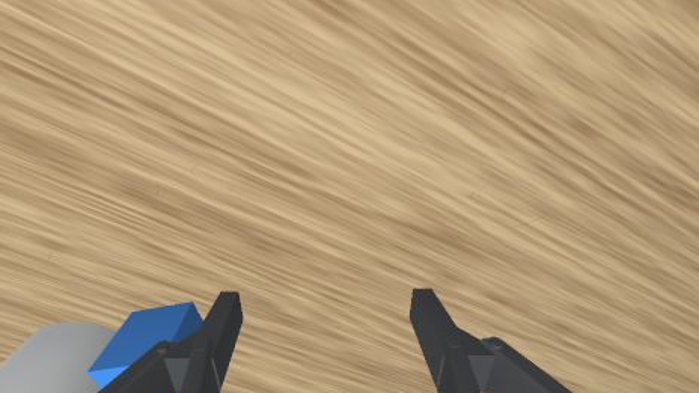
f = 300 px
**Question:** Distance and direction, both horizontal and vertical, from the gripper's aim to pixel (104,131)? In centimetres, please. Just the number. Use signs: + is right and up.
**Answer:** -9.7, 8.1

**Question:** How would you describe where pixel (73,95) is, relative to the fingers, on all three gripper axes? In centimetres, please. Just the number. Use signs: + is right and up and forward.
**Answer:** -10.5, 9.6, 1.4

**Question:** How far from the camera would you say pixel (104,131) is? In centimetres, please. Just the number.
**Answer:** 12.9

